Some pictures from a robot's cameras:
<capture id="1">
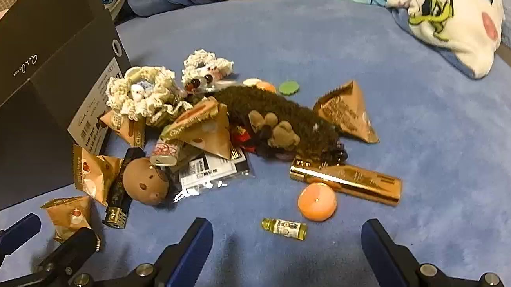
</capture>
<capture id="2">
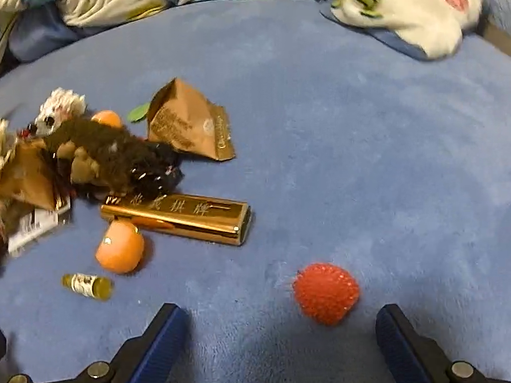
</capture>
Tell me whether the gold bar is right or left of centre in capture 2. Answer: left
